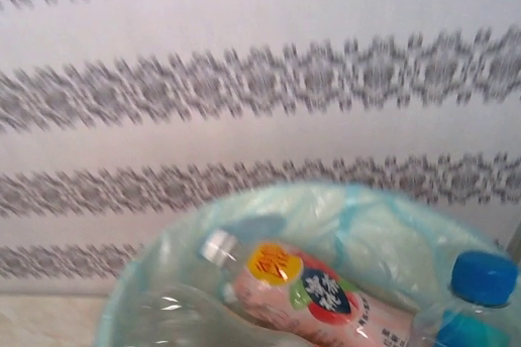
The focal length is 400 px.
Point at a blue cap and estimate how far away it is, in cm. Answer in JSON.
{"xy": [485, 276], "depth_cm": 21.8}
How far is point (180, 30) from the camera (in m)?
0.401
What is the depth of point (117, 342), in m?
0.250
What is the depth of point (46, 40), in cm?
42.0
